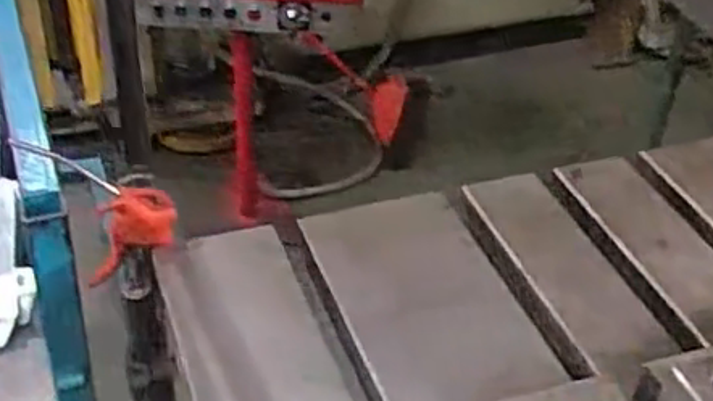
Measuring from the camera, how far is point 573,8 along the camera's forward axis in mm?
2349

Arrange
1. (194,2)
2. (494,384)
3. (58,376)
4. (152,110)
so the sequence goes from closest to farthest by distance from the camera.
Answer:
(494,384), (58,376), (194,2), (152,110)

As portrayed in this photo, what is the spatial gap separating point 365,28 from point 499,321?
1.437 meters

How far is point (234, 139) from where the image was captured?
7.478ft

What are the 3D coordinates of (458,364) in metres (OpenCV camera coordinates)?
(0.080, 0.129, 0.743)

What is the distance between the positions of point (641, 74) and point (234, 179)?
1042 mm

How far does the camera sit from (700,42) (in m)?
2.303

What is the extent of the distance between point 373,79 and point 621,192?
4.862 ft

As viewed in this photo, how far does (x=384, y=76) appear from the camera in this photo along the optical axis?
2.436 meters

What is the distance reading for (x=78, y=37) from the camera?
2.429ft

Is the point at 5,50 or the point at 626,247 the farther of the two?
the point at 5,50

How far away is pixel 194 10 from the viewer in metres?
1.724

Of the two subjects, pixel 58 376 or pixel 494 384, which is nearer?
pixel 494 384

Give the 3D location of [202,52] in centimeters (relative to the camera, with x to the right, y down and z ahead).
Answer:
(-36.5, -35.2, 220.7)

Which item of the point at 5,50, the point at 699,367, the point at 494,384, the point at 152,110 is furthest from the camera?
the point at 152,110

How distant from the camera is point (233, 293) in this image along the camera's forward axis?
0.802 m

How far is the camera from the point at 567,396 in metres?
0.673

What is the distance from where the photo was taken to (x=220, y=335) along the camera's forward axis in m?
0.768

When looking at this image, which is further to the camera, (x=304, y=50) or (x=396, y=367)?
(x=304, y=50)

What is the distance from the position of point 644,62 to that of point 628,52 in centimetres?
4.8

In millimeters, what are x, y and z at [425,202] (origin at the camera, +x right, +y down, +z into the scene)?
(65, 1, 892)

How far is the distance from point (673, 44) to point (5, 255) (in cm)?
175.7

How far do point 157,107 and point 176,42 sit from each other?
0.532ft
